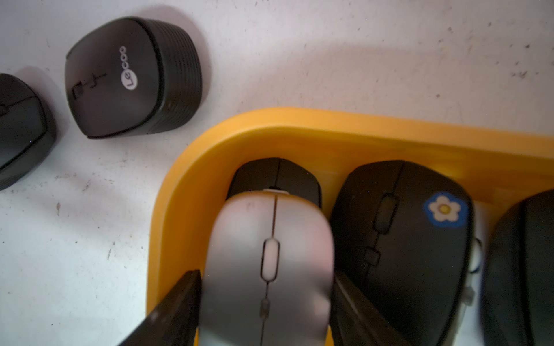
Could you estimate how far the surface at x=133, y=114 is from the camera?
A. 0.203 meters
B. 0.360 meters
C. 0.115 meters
C
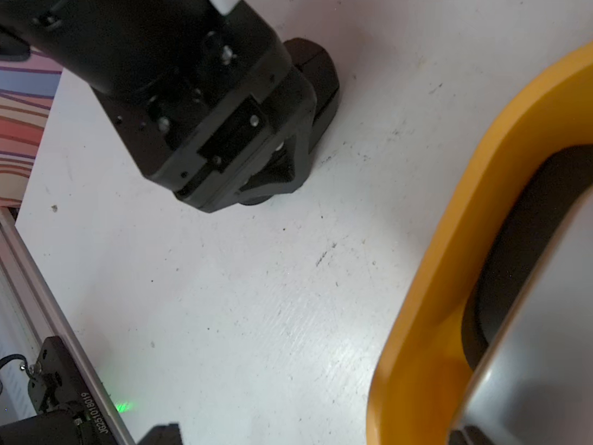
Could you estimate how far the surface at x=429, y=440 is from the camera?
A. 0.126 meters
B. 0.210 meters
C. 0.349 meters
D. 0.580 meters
A
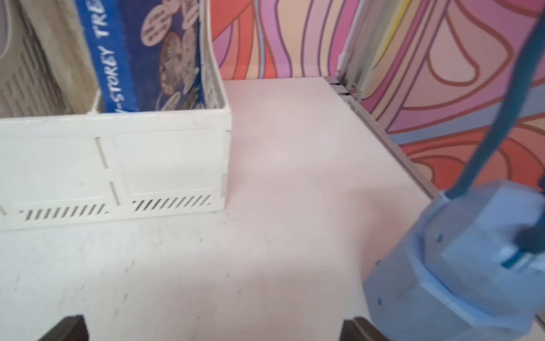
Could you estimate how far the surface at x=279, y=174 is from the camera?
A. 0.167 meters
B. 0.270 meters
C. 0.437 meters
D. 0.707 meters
B
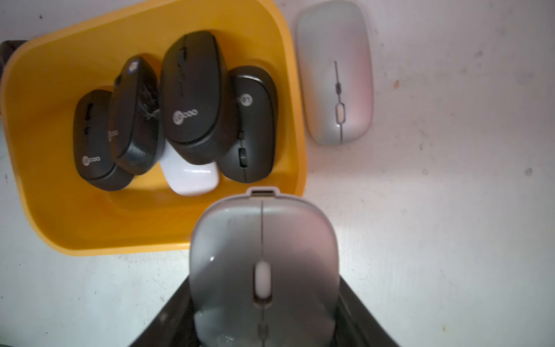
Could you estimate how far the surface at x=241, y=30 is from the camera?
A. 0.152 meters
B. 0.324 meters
A
